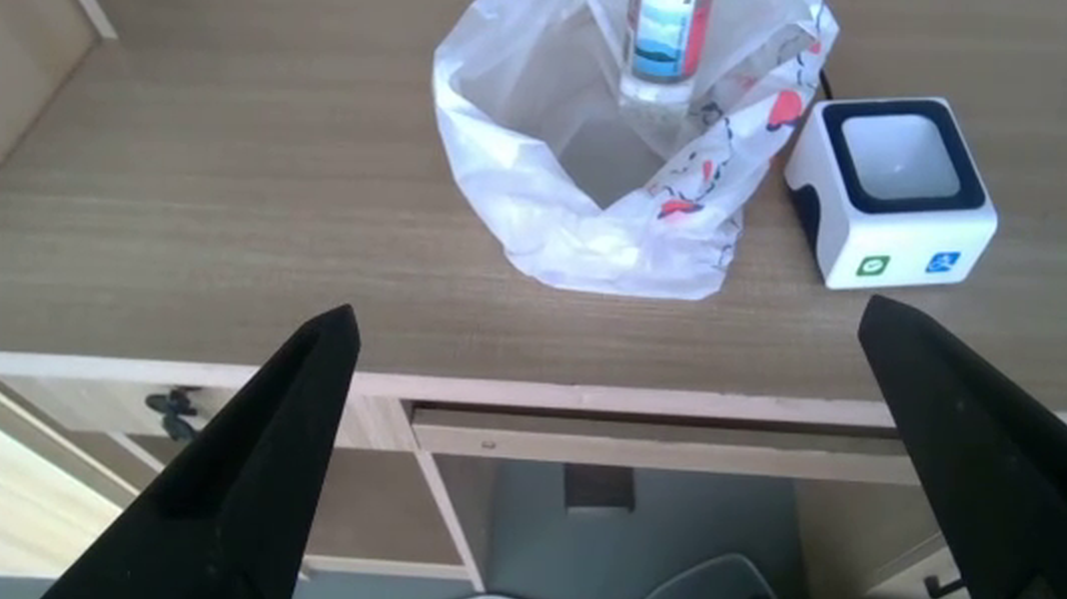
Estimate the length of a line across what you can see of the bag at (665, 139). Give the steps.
Physical span ≈ 22.2 cm
Endpoints: (444, 139), (786, 139)
Span in the image = 786 - 444 = 342 px
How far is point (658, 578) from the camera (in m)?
1.010
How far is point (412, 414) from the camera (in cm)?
47.6
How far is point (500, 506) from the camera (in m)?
1.067
